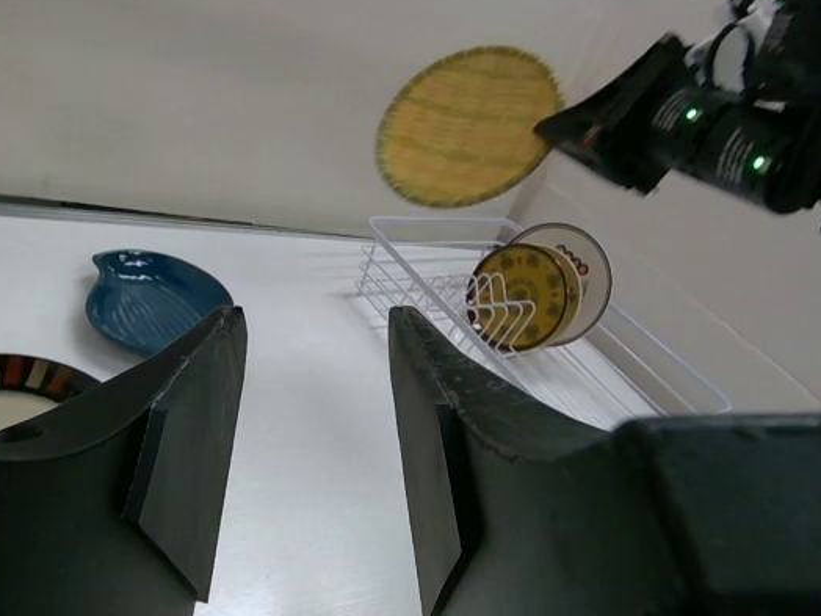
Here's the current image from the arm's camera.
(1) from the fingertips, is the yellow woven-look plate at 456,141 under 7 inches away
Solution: no
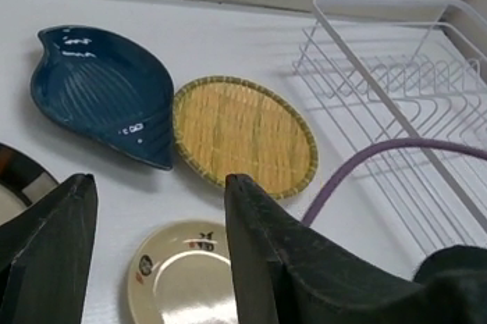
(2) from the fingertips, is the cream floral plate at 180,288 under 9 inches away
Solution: no
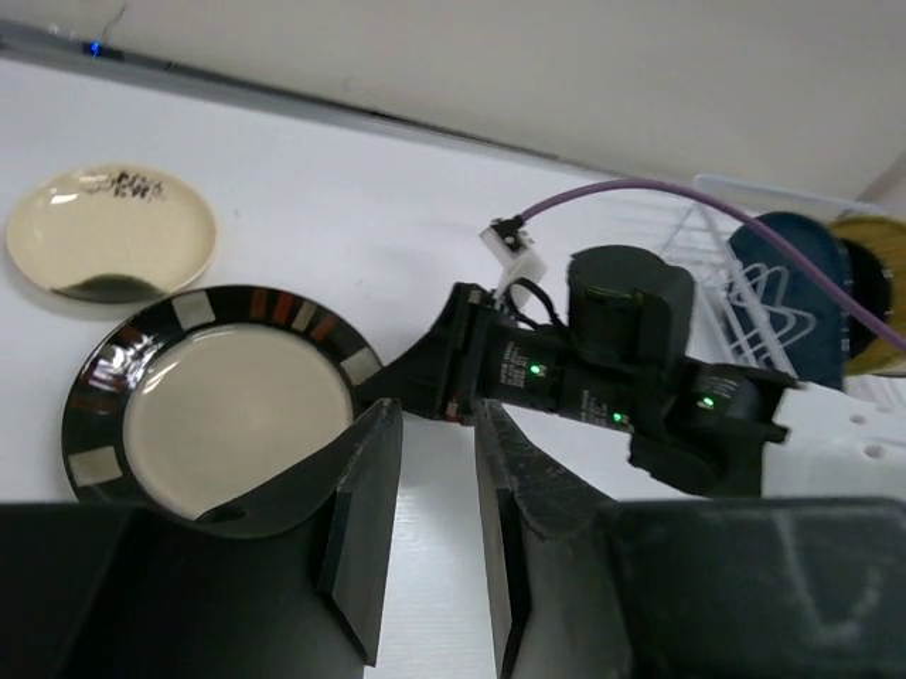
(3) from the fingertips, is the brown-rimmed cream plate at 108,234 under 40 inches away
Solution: yes
